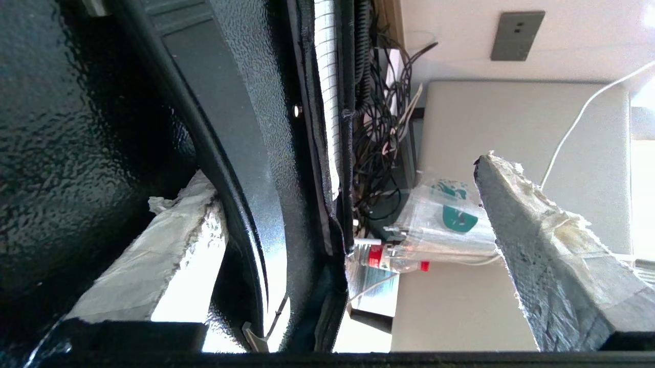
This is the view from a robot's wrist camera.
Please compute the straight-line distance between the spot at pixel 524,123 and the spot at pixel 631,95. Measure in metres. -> 0.256 metres
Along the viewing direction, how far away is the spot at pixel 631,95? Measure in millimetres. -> 846 millimetres
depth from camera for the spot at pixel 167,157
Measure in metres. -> 0.150 metres
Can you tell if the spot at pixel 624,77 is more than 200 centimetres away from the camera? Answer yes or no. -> no
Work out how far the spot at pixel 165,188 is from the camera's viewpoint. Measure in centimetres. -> 15.0 centimetres
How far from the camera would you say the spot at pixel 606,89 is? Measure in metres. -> 0.857 metres
